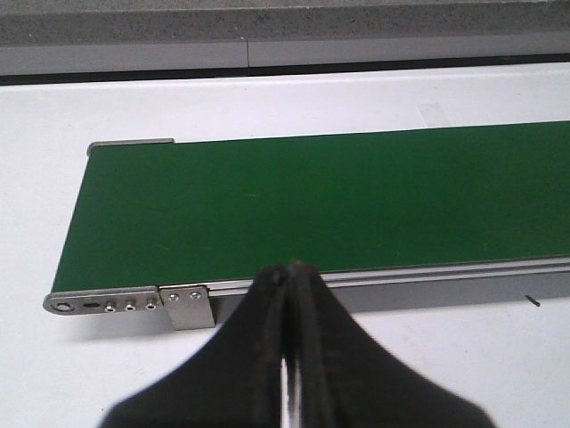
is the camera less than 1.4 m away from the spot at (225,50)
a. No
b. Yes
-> b
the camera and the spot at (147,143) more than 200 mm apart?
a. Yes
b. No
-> a
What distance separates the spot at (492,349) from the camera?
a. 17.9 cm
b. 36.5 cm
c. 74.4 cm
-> b
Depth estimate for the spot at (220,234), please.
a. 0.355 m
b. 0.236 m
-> a
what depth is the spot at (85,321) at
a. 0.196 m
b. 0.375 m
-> b
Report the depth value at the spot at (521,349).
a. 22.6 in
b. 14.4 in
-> b
